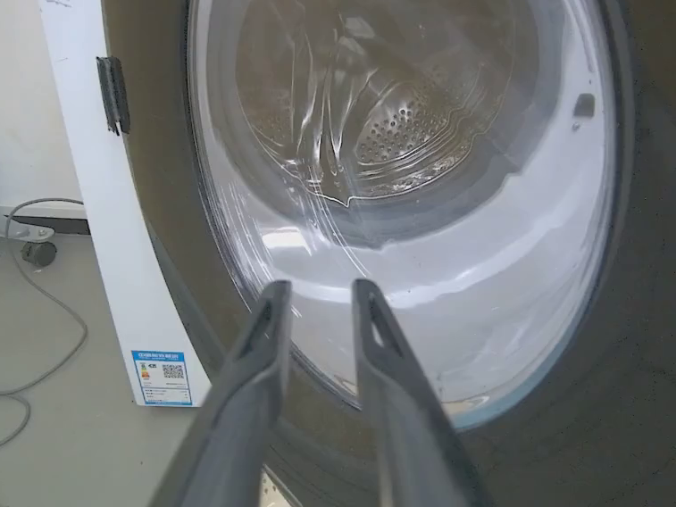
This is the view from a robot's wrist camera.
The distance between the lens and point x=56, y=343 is 75.9 cm.
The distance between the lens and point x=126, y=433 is 61.9 cm.
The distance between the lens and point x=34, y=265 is 94.5 cm.
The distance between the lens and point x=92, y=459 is 58.1 cm.
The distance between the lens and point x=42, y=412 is 63.6 cm.
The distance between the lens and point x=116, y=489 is 54.7 cm.
